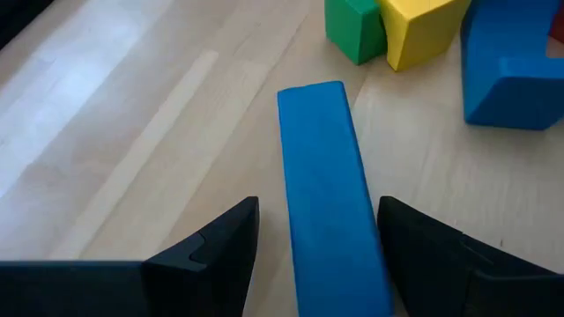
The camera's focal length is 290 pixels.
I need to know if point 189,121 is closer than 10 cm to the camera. no
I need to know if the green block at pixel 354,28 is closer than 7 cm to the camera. no
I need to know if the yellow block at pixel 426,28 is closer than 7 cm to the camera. no
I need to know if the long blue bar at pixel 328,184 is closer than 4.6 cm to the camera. no
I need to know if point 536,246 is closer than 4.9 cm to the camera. no
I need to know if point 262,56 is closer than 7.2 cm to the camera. no
